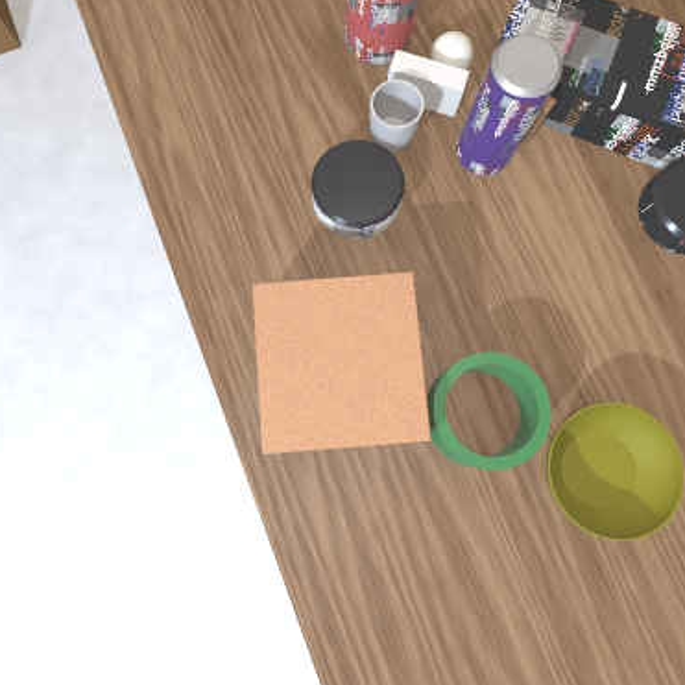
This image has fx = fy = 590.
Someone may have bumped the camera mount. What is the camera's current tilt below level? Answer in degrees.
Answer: 79 deg.
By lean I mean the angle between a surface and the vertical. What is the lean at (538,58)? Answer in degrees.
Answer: 90 deg.
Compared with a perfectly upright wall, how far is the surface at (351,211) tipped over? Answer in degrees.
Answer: 88 deg.
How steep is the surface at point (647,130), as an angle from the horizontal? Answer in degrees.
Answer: 90 deg.
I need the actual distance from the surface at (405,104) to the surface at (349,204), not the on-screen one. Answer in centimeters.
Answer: 11 cm.
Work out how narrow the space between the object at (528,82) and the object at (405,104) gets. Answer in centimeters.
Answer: 4 cm.
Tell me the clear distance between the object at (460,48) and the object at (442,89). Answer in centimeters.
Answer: 1 cm.
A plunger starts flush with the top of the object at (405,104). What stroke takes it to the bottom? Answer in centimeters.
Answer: 5 cm.
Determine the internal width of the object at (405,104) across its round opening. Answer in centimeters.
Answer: 4 cm.
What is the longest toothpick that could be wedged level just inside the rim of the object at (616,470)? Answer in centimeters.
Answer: 11 cm.
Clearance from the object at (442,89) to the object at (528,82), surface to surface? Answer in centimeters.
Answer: 2 cm.
